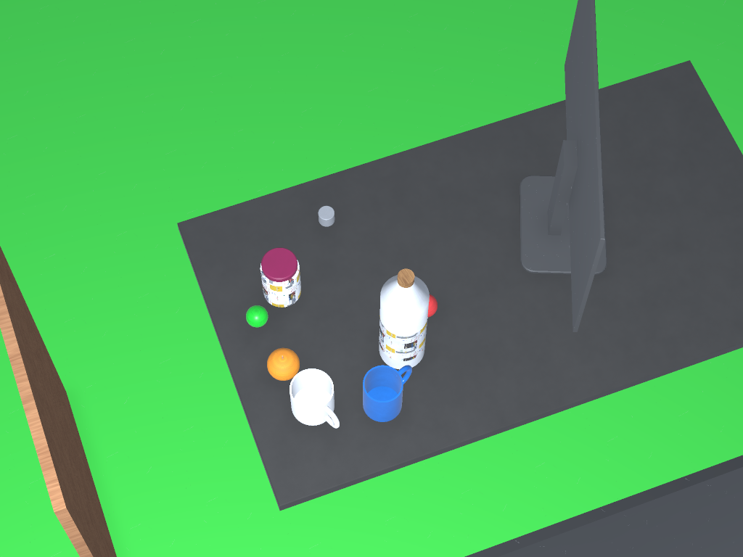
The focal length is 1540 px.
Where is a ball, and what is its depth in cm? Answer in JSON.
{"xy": [257, 316], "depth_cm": 294.7}
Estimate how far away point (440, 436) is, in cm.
288.4
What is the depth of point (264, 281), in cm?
292.3
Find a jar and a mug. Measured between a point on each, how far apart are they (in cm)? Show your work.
Jar: at (281, 277), depth ≈ 289.3 cm
Mug: at (384, 392), depth ≈ 291.9 cm
Gap across the image ≈ 29.1 cm
Depth gap = 291.9 − 289.3 = 2.6 cm
Straight-line distance = √(gap across the image² + depth gap²) = √(29.1² + 2.6²) = 29.2 cm
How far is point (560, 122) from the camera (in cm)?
319.4
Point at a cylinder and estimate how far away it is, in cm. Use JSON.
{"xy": [326, 216], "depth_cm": 305.8}
